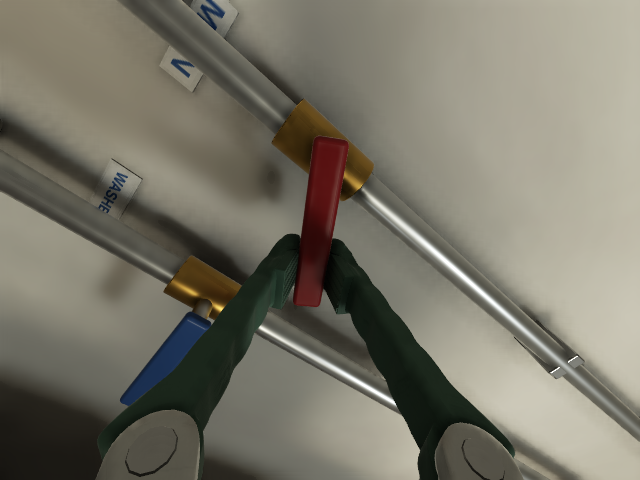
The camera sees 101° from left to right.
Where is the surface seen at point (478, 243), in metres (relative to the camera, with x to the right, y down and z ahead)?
(0.151, 0.003, 0.252)

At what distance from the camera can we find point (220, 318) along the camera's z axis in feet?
0.32

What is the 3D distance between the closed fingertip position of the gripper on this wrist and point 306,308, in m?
0.12

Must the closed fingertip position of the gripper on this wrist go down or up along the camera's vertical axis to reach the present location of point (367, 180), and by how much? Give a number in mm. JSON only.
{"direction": "up", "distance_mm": 51}

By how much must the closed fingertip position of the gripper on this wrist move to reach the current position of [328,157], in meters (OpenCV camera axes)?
(0.010, -0.053, -0.045)

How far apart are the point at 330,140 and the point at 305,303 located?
9.7 cm

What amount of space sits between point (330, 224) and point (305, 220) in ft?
0.05

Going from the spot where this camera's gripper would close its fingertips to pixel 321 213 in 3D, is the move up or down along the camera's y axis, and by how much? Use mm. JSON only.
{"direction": "up", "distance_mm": 26}

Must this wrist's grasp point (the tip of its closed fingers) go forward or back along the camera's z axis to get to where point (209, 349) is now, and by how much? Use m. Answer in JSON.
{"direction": "back", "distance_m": 0.091}

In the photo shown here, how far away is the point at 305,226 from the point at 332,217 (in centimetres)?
1.6

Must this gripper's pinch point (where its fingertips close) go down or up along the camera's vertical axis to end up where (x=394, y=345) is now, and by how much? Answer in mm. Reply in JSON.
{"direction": "down", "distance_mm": 29}

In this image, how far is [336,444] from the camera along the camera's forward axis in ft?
1.23

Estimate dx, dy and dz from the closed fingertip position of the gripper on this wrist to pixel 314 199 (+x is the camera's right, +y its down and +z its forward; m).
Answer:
(0.003, -0.033, -0.037)

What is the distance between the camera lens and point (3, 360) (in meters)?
0.28

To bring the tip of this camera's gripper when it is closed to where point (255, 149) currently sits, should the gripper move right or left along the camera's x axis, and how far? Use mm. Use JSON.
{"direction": "left", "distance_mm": 45}

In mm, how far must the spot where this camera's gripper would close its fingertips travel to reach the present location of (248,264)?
97

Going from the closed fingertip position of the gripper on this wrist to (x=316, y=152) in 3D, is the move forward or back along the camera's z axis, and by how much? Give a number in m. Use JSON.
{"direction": "back", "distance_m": 0.046}

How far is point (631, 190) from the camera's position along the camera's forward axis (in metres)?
0.24

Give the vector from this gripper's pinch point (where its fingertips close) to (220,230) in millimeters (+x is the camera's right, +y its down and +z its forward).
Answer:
(-82, -21, 59)

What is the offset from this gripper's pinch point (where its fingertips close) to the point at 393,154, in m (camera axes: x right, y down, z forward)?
(0.066, -0.082, 0.039)
